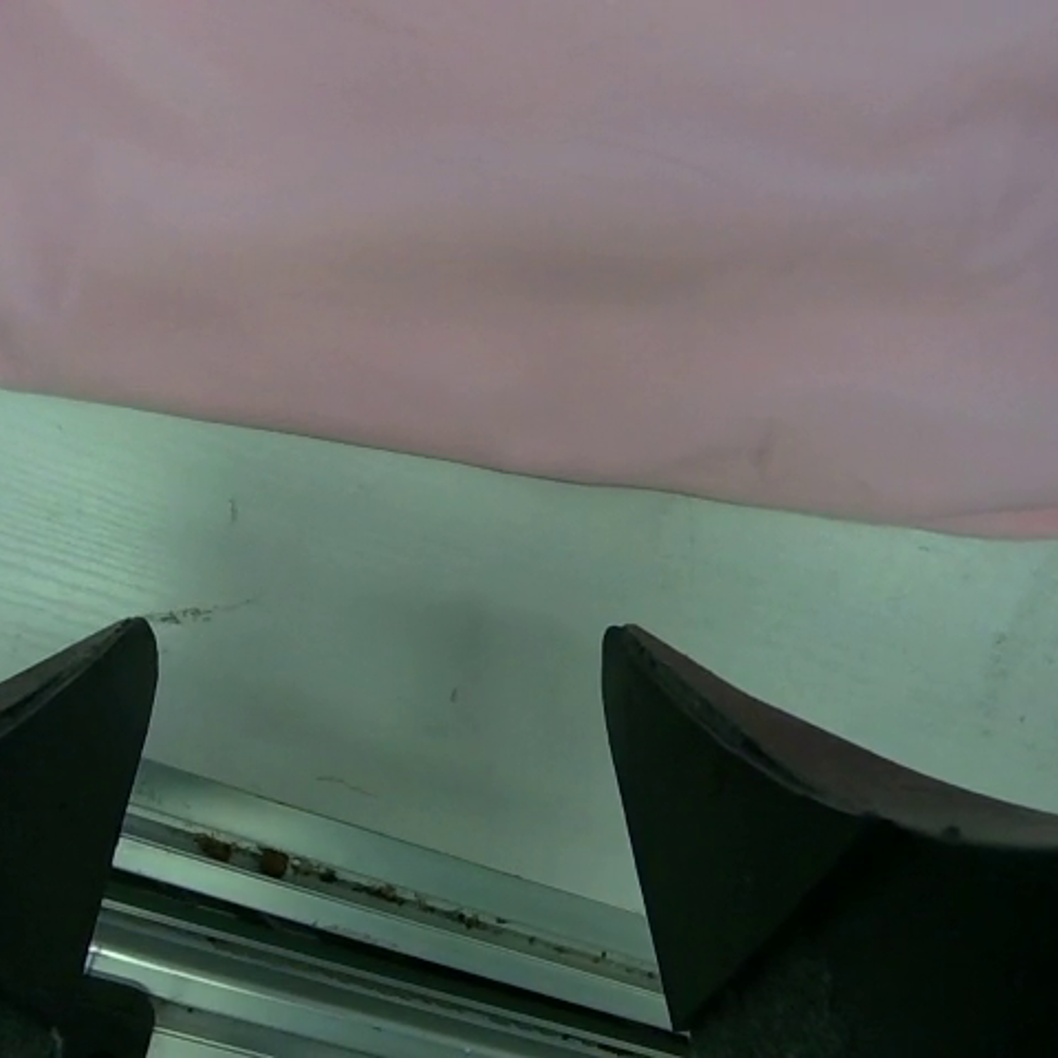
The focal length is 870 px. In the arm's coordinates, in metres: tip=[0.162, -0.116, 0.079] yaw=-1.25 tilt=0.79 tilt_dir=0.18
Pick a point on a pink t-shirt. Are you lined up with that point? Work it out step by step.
Pink t-shirt: at (750, 252)
Going straight down, the gripper lands at: (355, 579)
Gap right in the image ≈ 0.097 m
Gap up in the image ≈ 0.080 m
Image right, in the arm's axes = (cos(yaw), sin(yaw)) = (cos(-1.25), sin(-1.25)) = (0.315, -0.949)
Image up, in the arm's axes = (-sin(yaw), cos(yaw)) = (0.949, 0.315)
Move = gap right × image right + gap up × image up = 0.097 × (0.315, -0.949) + 0.080 × (0.949, 0.315) = (0.106, -0.067) m
New position = tip + move = (0.162, -0.116) + (0.106, -0.067) = (0.268, -0.183) m
Length of the move = √(0.106² + (-0.067)²) = 0.125 m
Lined up (within 0.02 m)? 0.125 ≥ 0.02, so no
